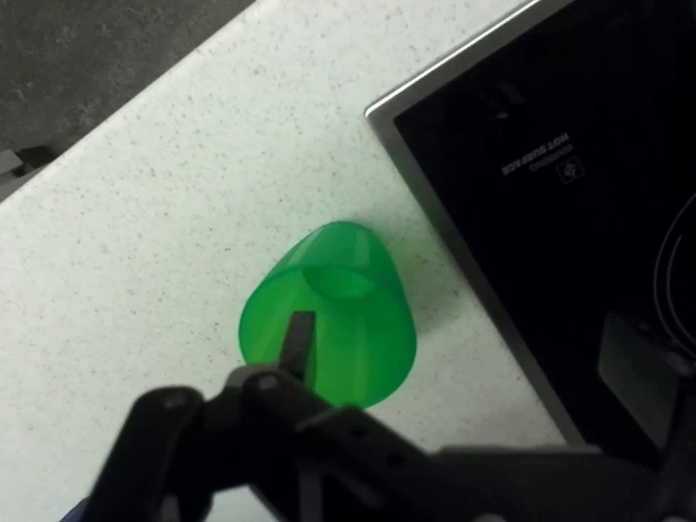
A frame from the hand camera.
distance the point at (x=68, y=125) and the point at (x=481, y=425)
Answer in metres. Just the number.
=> 1.203
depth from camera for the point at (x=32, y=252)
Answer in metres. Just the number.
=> 0.312
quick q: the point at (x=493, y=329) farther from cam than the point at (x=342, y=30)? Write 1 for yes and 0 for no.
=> 1
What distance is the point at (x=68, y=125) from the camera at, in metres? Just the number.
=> 1.212
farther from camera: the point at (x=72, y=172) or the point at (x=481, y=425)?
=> point at (x=481, y=425)
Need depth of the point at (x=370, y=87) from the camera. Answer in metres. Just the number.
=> 0.255
